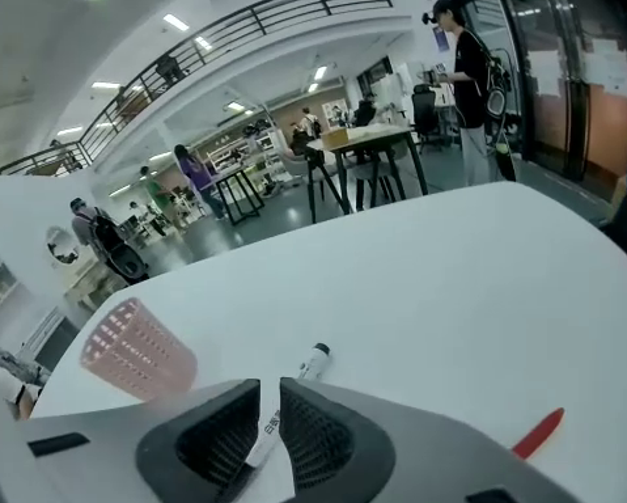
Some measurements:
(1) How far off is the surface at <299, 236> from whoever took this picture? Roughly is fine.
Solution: Depth: 367 mm.
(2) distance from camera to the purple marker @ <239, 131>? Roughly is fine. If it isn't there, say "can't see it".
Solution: can't see it
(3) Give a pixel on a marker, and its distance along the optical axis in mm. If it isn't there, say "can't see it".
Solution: <309, 363>, 152 mm
